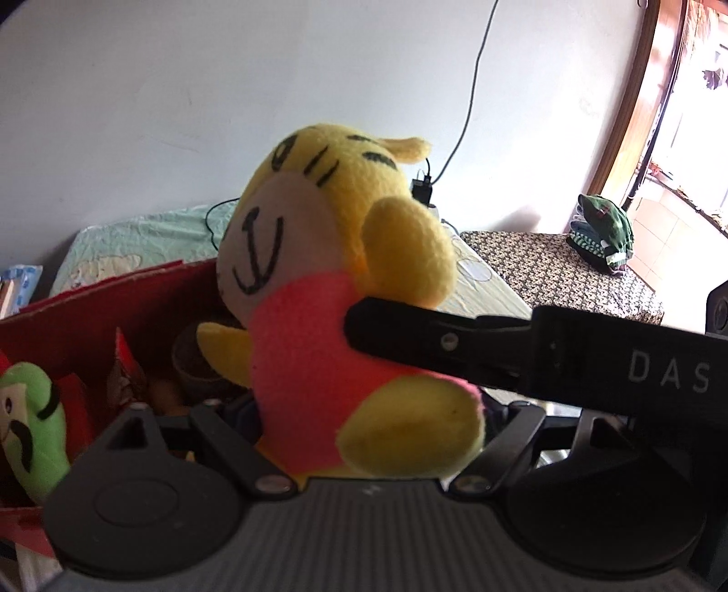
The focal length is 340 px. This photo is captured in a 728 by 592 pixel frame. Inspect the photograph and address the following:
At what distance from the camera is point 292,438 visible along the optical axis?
0.11 metres

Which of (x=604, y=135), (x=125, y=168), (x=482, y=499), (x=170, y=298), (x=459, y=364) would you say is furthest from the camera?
(x=604, y=135)

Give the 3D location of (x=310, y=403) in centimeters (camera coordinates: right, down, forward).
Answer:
(-2.1, 3.2, 10.4)

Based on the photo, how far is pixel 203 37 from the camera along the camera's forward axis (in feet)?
1.25

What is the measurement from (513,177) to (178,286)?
976 mm

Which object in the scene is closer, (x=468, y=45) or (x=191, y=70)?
(x=191, y=70)

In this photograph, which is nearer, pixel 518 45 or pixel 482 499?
pixel 482 499

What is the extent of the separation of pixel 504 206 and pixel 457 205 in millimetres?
212

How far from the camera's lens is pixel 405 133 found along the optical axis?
702 mm

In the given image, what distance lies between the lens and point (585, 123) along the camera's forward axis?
0.91 meters

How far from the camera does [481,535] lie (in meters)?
0.04

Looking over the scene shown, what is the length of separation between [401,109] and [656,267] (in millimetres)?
2387

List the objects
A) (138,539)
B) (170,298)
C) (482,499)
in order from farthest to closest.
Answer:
(170,298) → (482,499) → (138,539)

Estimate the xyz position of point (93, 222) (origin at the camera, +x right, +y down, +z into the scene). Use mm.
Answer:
(-562, -157, 482)

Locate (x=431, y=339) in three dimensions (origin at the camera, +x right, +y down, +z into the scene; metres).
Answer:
(0.015, 0.010, 0.091)

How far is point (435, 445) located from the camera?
89 mm

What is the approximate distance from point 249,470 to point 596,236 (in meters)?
1.23

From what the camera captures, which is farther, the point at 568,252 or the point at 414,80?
the point at 568,252

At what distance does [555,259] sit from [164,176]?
106.2 centimetres

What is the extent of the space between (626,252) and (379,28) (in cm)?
105.7

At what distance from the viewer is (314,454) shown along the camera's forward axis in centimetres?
10.3

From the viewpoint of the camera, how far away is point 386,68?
572mm

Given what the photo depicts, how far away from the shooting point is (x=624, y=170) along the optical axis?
43.39 inches
